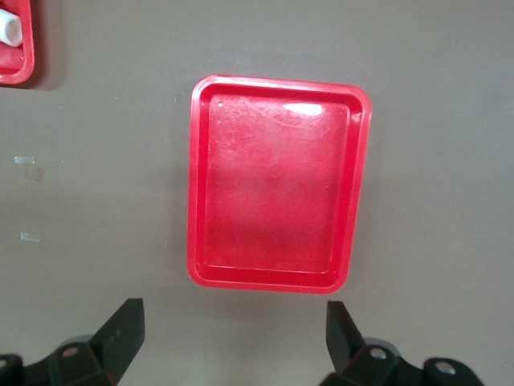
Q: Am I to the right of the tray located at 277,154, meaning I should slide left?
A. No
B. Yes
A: A
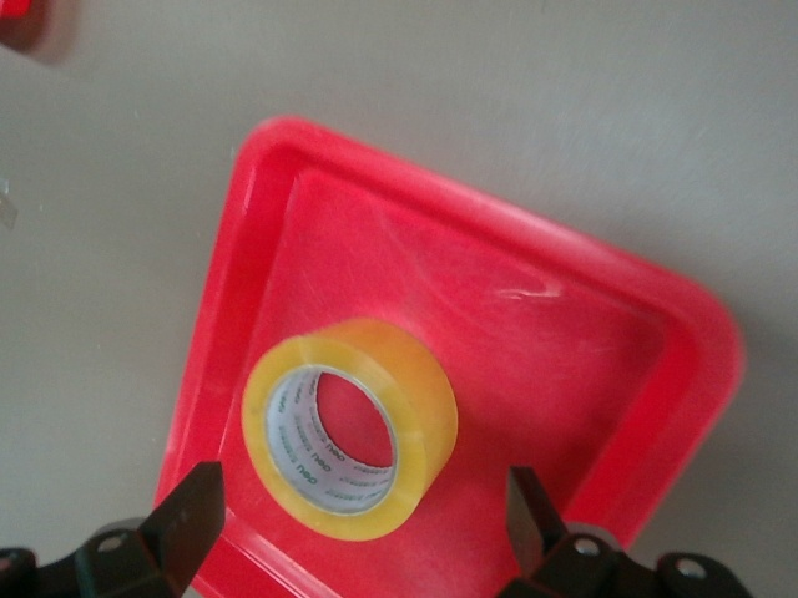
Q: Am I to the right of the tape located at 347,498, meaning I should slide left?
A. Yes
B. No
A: A
